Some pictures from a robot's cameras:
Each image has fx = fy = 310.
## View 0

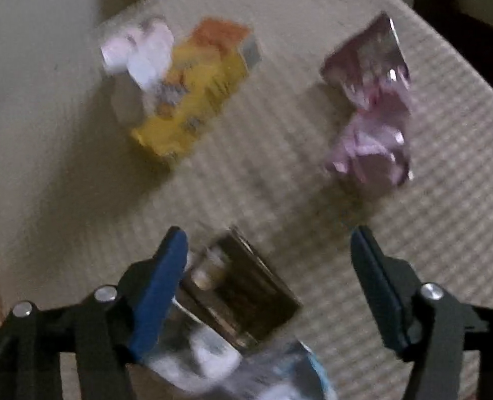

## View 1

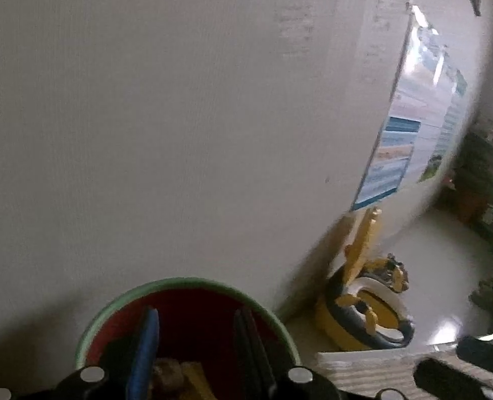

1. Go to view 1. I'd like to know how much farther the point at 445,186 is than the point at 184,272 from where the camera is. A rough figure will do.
1653mm
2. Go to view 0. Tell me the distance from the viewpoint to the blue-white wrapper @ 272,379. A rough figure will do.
155mm
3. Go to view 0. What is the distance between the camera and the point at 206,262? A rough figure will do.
194mm
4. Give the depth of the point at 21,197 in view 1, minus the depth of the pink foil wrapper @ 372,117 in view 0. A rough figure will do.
55mm
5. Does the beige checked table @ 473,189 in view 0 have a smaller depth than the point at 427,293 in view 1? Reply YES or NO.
YES
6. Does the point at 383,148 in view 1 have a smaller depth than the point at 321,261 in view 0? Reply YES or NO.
NO
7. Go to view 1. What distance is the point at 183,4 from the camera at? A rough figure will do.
254mm
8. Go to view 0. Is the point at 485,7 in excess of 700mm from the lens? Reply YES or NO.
NO
